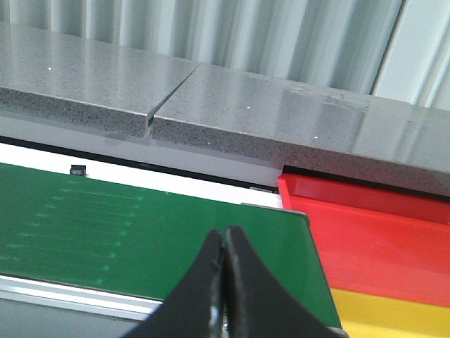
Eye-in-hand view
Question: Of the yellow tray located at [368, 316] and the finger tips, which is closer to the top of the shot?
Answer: the finger tips

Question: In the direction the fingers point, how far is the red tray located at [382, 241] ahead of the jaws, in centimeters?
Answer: 32.6

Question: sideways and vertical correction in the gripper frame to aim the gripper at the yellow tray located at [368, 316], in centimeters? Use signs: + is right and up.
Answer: +13.9, -19.4

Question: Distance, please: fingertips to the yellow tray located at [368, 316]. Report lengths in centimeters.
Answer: 29.5

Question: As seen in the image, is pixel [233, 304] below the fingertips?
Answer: yes

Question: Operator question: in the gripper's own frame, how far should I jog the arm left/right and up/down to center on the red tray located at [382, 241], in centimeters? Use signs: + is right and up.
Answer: +21.9, -20.8

